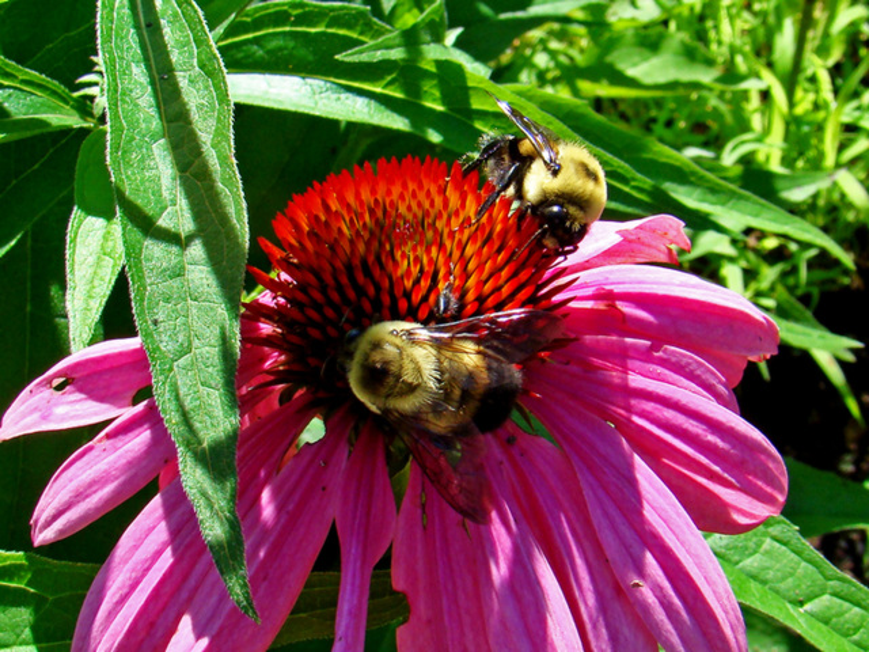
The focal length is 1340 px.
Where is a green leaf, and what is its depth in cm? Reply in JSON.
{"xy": [91, 243], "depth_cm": 14.1}
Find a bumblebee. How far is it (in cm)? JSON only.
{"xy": [447, 389], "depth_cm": 13.4}
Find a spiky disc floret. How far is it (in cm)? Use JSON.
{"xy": [390, 264], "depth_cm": 14.2}
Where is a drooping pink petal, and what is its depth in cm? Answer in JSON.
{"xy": [686, 446], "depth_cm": 13.9}
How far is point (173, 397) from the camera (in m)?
0.110
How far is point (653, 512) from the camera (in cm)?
13.3
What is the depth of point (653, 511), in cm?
13.4
